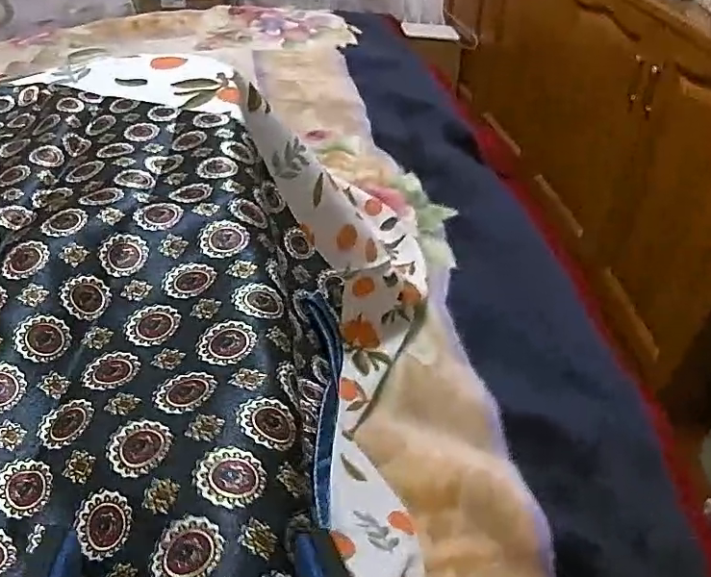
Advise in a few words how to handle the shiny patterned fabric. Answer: Grip gently, avoid snagging it
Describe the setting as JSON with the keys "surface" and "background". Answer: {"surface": "layered fabrics and blankets", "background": "brown wooden cabinets"}
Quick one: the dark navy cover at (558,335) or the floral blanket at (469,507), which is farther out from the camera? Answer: The dark navy cover
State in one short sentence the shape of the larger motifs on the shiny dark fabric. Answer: They are round or oval medallions with scalloped edges.
